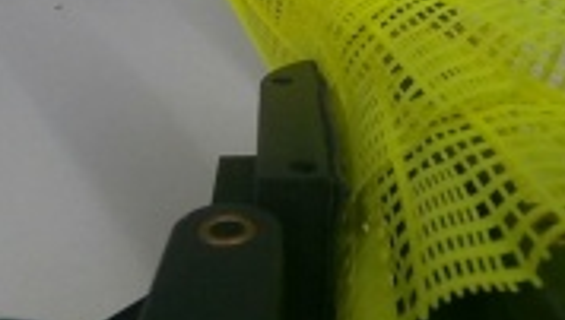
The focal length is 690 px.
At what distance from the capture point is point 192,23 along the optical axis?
0.706 ft

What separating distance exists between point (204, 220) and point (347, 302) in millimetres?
21

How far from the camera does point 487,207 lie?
0.07 metres

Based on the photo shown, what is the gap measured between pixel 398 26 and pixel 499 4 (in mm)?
17

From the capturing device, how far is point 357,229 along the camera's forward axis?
0.08m

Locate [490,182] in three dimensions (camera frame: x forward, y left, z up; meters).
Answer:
(0.072, -0.022, -0.002)

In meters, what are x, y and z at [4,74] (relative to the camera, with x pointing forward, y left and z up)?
(0.202, 0.081, 0.025)

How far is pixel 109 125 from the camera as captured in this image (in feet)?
0.63

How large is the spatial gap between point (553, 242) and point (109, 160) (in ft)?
0.45

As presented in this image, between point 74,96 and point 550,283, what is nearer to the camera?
point 550,283

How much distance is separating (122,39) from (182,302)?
6.35 inches

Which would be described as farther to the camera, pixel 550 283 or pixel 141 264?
pixel 141 264

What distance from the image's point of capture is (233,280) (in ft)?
0.21

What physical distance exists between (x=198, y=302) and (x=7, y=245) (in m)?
0.12

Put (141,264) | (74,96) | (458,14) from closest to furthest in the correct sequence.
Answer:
1. (458,14)
2. (141,264)
3. (74,96)

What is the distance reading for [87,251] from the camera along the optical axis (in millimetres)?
169

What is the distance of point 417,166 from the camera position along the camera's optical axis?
7.7cm

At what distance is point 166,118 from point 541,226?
137 mm

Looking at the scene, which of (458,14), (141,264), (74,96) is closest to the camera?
(458,14)

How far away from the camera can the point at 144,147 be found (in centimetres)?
18.7

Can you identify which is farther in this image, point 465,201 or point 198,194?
point 198,194

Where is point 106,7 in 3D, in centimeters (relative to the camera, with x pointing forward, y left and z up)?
(21.8, 5.7, 4.9)

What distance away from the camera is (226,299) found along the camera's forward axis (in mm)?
63
